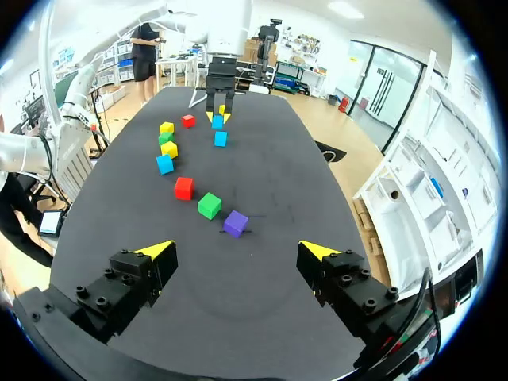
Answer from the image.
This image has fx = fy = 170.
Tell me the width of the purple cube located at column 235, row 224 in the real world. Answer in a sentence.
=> I'd say 1.3in.
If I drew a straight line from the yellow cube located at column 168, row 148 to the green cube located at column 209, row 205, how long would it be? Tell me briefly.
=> Looks like 7.5in.
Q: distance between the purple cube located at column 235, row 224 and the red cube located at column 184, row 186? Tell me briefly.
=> Estimated: 4.6in.
